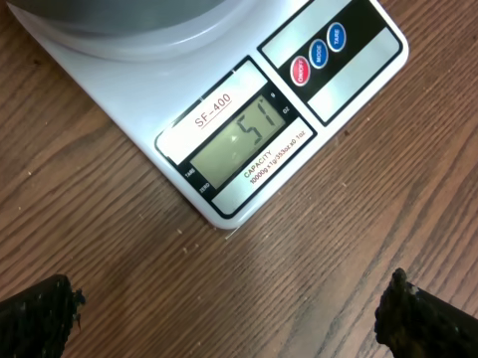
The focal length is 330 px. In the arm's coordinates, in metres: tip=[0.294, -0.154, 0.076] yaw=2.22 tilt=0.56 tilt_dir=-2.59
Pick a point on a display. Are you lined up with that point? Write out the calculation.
Display: at (250, 129)
Where the gripper would land: (222, 255)
Error right in the image ≈ 0.013 m
Error up in the image ≈ 0.067 m
Image right, in the arm's axes = (cos(yaw), sin(yaw)) = (cos(2.22), sin(2.22)) = (-0.605, 0.797)
Image up, in the arm's axes = (-sin(yaw), cos(yaw)) = (-0.797, -0.605)
Move = error right × image right + error up × image up = 0.013 × (-0.605, 0.797) + 0.067 × (-0.797, -0.605) = (-0.061, -0.030) m
Target = tip + move = (0.294, -0.154) + (-0.061, -0.030) = (0.233, -0.184) m
Distance to move = √((-0.061)² + (-0.030)²) = 0.068 m
Lined up (within 0.02 m)? 0.068 ≥ 0.02, so no
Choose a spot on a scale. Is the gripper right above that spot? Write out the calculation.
Scale: at (230, 89)
Where the gripper would land: (222, 255)
Error right in the image ≈ 0.002 m
Error up in the image ≈ 0.086 m
Image right, in the arm's axes = (cos(yaw), sin(yaw)) = (cos(2.22), sin(2.22)) = (-0.605, 0.797)
Image up, in the arm's axes = (-sin(yaw), cos(yaw)) = (-0.797, -0.605)
Move = error right × image right + error up × image up = 0.002 × (-0.605, 0.797) + 0.086 × (-0.797, -0.605) = (-0.070, -0.050) m
Target = tip + move = (0.294, -0.154) + (-0.070, -0.050) = (0.224, -0.204) m
Distance to move = √((-0.070)² + (-0.050)²) = 0.086 m
Lined up (within 0.02 m)? 0.086 ≥ 0.02, so no
